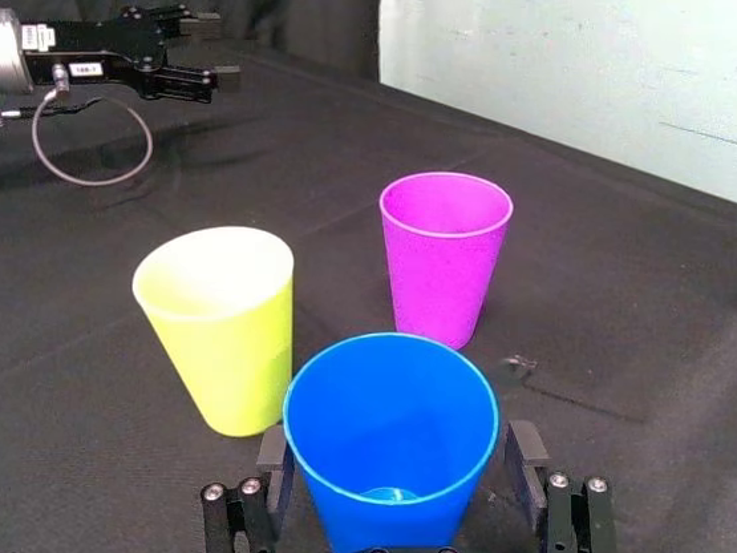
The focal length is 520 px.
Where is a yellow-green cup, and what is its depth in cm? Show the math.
Location: (215, 287)
Edges: (211, 425), (213, 229)
Size in the image = sqrt((213 - 211)**2 + (425 - 229)**2) = 196 px
True size ~ 9.0 cm
Distance from the camera = focal length * true size / size in the image = 520 * 9.0 / 196 = 23.9 cm
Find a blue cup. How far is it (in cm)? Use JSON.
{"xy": [392, 418], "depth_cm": 19.1}
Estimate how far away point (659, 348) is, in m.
0.287
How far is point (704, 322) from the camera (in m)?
0.303
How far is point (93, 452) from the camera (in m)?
0.239
